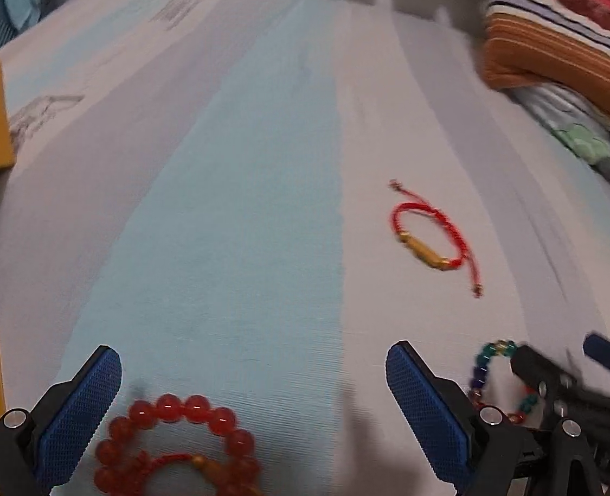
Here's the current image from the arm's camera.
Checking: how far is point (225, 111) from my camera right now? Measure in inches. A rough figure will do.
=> Somewhere near 13 in.
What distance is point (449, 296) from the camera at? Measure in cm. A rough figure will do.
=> Roughly 22 cm.
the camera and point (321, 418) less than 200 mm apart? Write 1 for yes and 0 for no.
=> 1
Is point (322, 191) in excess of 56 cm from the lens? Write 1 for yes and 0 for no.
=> 0
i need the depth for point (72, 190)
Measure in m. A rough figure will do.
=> 0.22 m, roughly.
